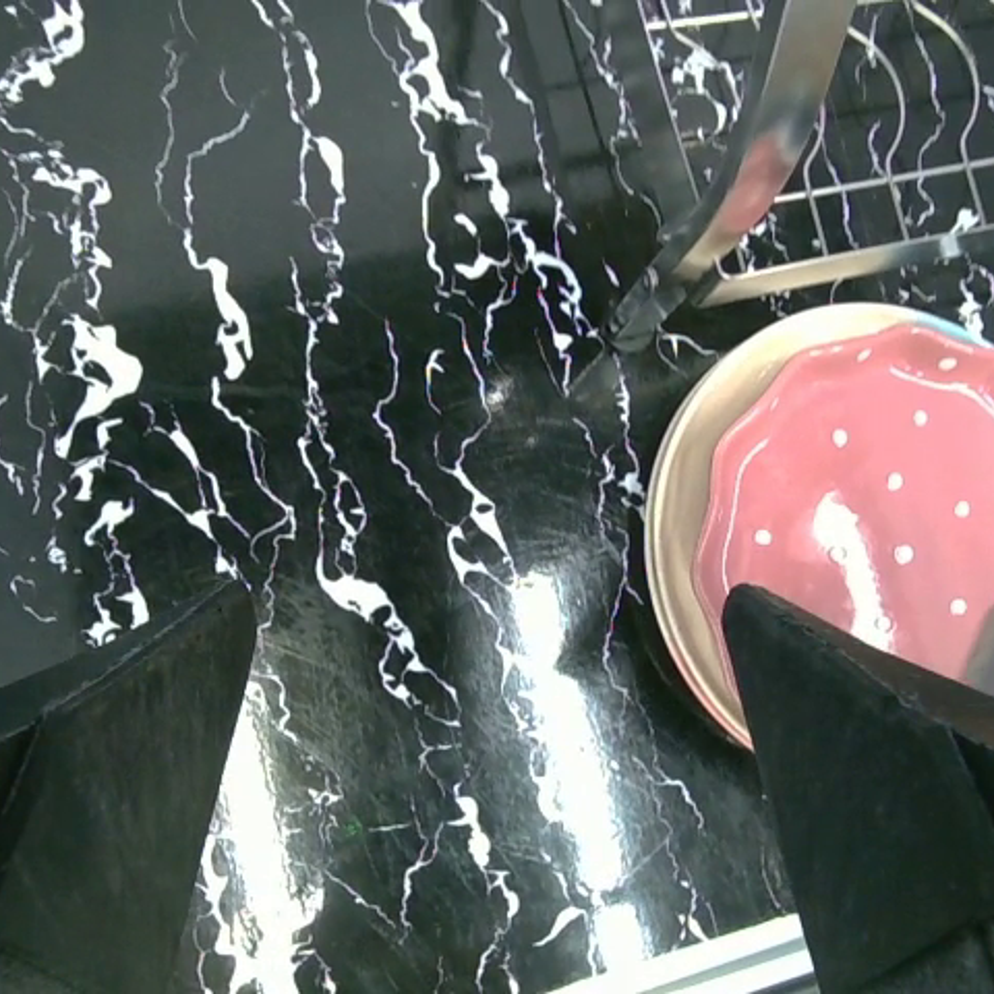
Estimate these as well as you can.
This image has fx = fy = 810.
the on-screen vertical direction for getting the dish rack at column 988, row 125 to the pink plate at column 905, row 485 is down
The correct sideways move for the gripper to line up with the pink plate at column 905, row 485 is to the right.
